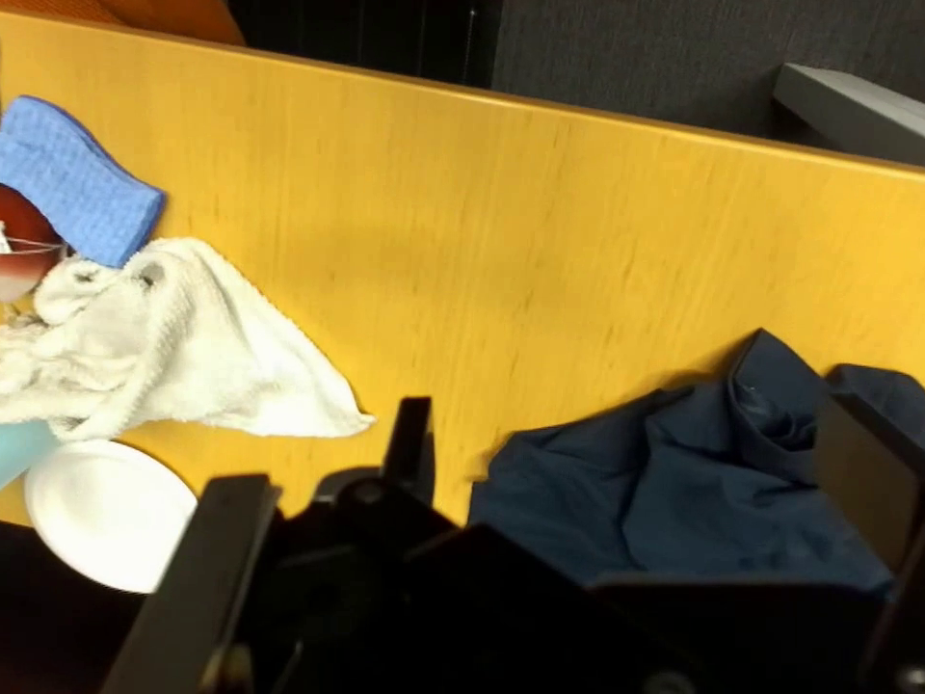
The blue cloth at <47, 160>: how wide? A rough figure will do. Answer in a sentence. The blue cloth at <47, 160> is roughly 6 cm across.
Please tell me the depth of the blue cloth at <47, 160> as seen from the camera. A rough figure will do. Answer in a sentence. The depth of the blue cloth at <47, 160> is 46 cm.
